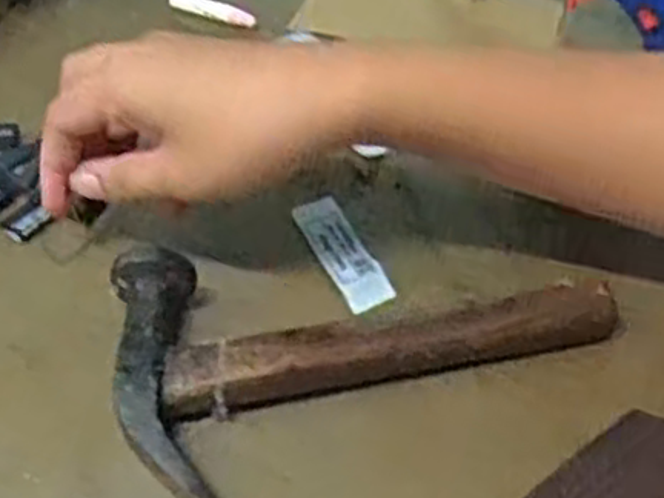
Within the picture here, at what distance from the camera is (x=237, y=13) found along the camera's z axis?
0.525 m

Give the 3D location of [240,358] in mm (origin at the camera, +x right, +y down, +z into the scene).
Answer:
(-33, 39, 362)

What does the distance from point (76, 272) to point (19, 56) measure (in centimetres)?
15.3

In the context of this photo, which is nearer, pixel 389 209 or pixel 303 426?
pixel 303 426

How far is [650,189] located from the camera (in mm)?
342

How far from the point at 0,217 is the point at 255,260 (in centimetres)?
11.3

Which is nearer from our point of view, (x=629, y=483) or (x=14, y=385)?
(x=629, y=483)

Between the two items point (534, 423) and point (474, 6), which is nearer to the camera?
point (534, 423)

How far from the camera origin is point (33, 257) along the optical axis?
1.397ft

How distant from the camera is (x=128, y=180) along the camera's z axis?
1.258ft

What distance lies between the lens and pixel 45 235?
43.1 cm

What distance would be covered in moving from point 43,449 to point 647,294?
0.236 metres

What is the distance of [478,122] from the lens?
13.66 inches

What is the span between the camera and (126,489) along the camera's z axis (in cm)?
35.3

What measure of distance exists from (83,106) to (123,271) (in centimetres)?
6.3

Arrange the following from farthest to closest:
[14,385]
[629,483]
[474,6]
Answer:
[474,6] > [14,385] > [629,483]

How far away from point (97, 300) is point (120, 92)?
9.2cm

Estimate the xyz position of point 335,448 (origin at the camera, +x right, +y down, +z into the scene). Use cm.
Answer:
(0.1, 7.1, 36.2)

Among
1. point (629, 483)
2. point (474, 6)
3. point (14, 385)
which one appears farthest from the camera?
point (474, 6)

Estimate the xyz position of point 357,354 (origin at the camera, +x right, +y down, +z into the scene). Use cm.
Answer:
(0.9, 3.8, 36.5)

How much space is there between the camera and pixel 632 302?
39.2cm

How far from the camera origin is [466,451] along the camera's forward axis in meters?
0.360

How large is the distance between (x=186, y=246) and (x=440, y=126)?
13.5 centimetres
